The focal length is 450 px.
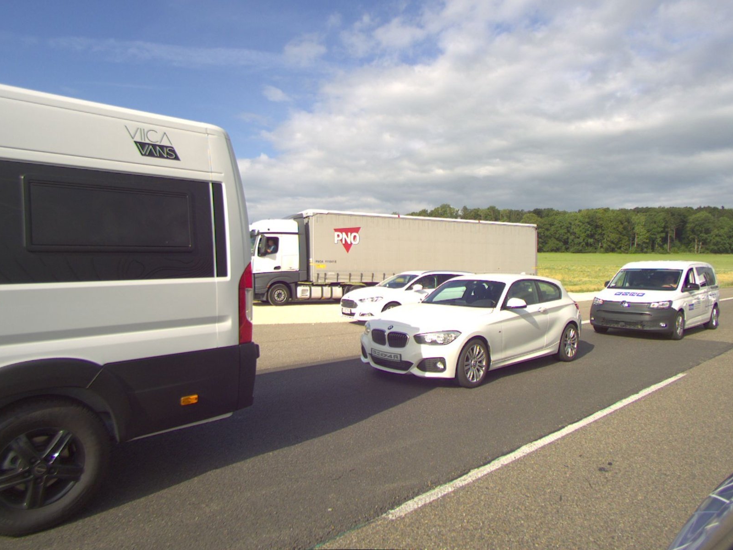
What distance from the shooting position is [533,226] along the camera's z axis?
25.8 metres

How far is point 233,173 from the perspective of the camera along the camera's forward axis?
11.0 ft

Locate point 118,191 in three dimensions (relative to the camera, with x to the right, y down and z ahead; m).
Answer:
(-1.58, -0.51, 2.86)

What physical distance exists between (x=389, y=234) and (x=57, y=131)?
1930 cm

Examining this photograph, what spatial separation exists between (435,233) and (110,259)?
20.8 meters

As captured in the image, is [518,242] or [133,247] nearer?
[133,247]

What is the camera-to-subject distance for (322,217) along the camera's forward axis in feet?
65.9

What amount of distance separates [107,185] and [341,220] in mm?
17894

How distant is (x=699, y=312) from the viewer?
10954 millimetres

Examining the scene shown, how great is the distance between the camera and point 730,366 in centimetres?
714

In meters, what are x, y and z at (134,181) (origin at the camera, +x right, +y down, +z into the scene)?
(-1.49, -0.58, 2.89)

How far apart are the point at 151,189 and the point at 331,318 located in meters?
11.7

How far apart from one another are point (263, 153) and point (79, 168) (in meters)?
1.18

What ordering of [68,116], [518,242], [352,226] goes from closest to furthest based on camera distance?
[68,116], [352,226], [518,242]

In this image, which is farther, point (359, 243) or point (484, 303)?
point (359, 243)

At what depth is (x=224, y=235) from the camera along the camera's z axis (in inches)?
128

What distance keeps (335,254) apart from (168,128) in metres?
17.4

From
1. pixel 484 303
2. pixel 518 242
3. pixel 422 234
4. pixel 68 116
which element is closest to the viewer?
pixel 68 116

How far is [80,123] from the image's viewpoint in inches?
107

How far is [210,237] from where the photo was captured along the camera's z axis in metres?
3.19

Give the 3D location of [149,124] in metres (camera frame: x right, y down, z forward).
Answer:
(-1.45, -0.96, 3.00)

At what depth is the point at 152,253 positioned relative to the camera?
115 inches
